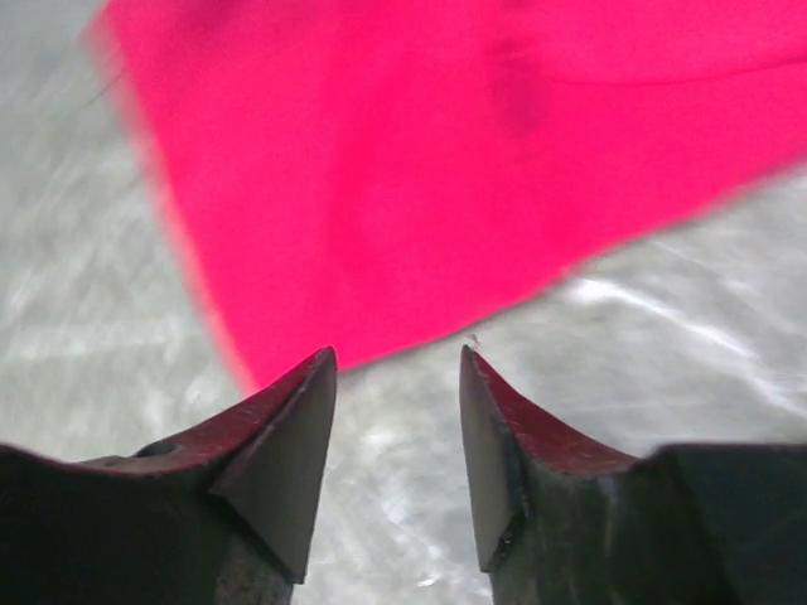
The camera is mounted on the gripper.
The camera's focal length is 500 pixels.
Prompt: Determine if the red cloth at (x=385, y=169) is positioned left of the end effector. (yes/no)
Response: yes

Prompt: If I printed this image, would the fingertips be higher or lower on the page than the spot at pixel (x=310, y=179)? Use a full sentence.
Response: The fingertips are lower in the image.

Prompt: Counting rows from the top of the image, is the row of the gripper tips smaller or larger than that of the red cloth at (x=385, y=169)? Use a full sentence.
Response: The row number is larger for the gripper tips.

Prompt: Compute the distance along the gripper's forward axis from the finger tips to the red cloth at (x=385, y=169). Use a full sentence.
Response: The forward distance from the fingertips along the tool axis to the red cloth at (x=385, y=169) is 0.131 m.

